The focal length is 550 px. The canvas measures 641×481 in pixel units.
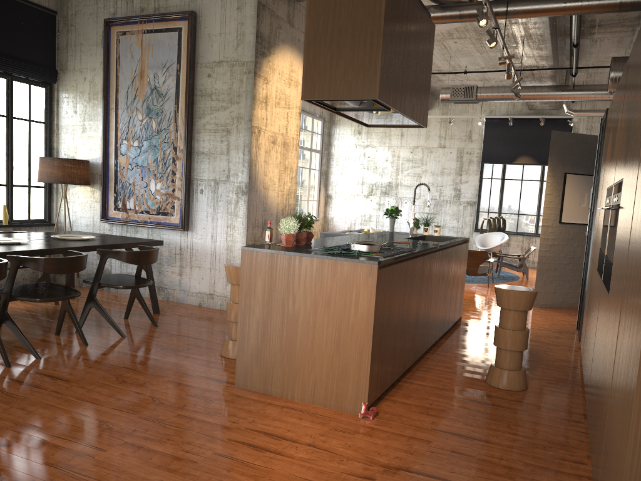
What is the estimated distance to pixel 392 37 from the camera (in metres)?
4.44

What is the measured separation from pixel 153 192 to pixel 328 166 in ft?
37.6

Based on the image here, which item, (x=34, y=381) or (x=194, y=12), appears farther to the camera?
(x=194, y=12)

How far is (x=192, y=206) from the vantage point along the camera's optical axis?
819 cm

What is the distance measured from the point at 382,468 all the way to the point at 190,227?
5.48 meters

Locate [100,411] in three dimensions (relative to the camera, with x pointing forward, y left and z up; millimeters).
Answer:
(4246, 1684, -1168)

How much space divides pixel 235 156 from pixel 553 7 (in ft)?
15.0

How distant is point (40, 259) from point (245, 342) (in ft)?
7.14

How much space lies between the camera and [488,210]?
17318mm

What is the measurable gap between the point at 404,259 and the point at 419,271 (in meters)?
0.45

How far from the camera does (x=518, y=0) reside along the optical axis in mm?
7245

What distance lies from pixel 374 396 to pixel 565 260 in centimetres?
684

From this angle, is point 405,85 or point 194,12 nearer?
point 405,85

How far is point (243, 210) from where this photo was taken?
7.84 m

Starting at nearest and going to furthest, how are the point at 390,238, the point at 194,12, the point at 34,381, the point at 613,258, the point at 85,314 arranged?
the point at 613,258, the point at 34,381, the point at 85,314, the point at 390,238, the point at 194,12

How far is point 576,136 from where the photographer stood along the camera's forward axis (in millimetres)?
9792

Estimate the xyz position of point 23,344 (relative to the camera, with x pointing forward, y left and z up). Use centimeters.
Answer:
(538, 288, -83)

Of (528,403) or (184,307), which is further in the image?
(184,307)

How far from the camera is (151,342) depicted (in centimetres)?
620

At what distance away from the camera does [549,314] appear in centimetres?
940

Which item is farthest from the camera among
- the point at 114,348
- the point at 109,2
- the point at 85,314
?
the point at 109,2

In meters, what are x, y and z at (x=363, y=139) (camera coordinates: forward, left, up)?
(18.70, -1.44, 3.99)

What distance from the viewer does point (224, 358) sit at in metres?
5.77
